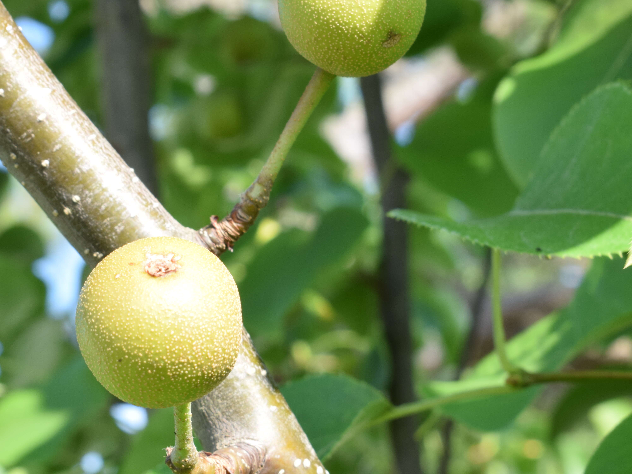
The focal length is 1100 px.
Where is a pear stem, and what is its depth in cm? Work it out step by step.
Location: (267, 174)
Edges: (214, 252), (327, 72)
Size in pixels = √((327 - 214)² + (252 - 72)²) = 213 px
Real size ≈ 3.9 cm
Distance = focal length · real size / size in pixels = 1100 · 3.9 / 213 = 20.1 cm
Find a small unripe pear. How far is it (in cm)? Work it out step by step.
Location: (160, 322)
Edges: (150, 407), (167, 237)
Size in pixels = √((167 - 150)² + (407 - 237)²) = 171 px
Real size ≈ 2.6 cm
Distance = focal length · real size / size in pixels = 1100 · 2.6 / 171 = 16.7 cm
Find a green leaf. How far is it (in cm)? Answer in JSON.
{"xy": [580, 184], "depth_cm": 23.3}
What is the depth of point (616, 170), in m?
0.229
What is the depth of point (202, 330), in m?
0.166
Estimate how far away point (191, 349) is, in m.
0.166
